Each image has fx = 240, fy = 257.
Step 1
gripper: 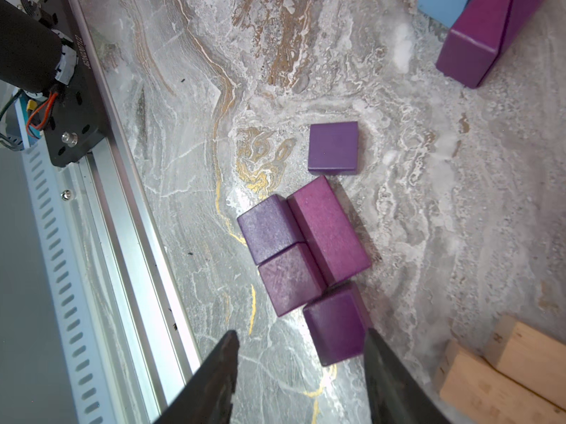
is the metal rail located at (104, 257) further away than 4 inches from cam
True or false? True
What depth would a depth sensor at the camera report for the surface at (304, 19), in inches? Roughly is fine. About 7 inches
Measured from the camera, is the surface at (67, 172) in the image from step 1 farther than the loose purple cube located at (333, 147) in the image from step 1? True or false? True
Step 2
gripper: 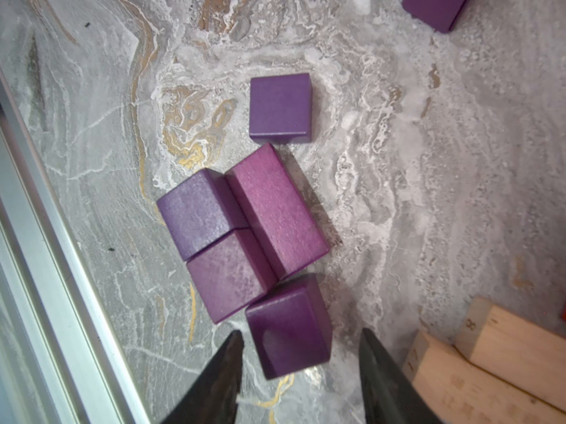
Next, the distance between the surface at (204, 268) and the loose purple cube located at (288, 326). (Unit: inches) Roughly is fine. About 2 inches
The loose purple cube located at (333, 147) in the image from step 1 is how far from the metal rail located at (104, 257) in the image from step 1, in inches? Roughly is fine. About 9 inches
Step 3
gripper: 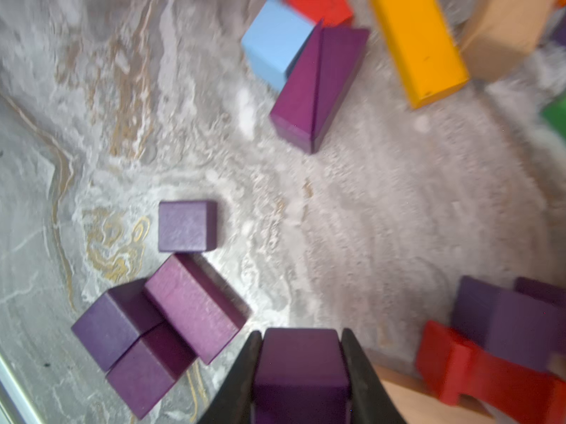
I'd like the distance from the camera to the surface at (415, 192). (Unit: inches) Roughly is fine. About 6 inches
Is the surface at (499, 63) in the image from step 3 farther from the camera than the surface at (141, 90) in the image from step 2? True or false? False
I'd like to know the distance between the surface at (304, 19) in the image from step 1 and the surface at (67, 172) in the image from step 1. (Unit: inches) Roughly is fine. About 10 inches
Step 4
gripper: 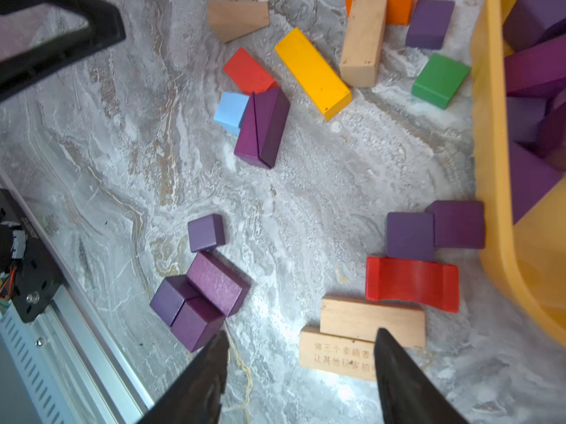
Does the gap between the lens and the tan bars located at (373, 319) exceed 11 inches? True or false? False
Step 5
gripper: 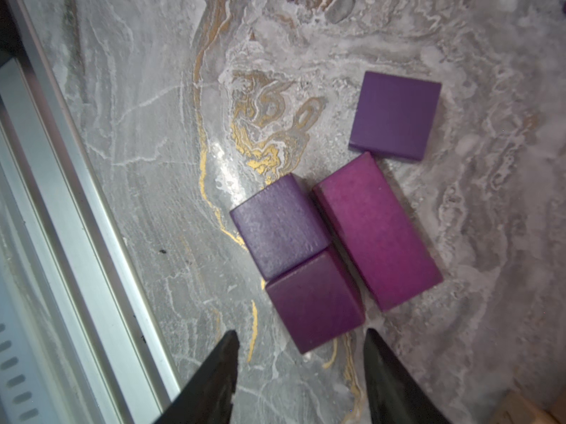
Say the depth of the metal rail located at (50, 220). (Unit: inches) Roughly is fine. About 6 inches
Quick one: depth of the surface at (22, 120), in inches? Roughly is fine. About 6 inches
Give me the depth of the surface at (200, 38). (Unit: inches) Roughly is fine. About 5 inches
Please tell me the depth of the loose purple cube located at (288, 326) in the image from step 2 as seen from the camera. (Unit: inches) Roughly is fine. About 4 inches
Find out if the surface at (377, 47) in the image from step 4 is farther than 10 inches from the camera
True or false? False
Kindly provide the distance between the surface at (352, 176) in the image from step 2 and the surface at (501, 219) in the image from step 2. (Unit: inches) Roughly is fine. About 3 inches
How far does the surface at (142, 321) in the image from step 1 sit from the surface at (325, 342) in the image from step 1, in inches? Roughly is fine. About 6 inches
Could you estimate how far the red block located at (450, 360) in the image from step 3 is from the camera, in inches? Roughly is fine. About 4 inches
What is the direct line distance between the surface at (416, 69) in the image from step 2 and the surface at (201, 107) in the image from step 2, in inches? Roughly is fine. About 5 inches
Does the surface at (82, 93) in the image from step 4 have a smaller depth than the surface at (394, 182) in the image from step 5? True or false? False
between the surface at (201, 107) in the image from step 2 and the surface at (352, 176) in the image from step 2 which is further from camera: The surface at (201, 107) in the image from step 2
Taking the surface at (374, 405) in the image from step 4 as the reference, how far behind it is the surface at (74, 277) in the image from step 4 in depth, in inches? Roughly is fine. About 5 inches
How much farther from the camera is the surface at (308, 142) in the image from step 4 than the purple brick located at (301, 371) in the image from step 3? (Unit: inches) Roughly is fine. 6 inches
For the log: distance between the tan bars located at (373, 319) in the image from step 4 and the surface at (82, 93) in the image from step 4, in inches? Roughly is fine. About 18 inches
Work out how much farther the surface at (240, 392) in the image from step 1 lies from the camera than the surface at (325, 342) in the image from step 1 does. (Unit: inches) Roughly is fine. About 2 inches
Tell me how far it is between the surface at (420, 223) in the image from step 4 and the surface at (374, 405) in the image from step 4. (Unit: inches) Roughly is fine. About 5 inches
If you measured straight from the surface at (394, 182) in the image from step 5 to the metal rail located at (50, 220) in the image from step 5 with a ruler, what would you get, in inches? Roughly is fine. About 8 inches
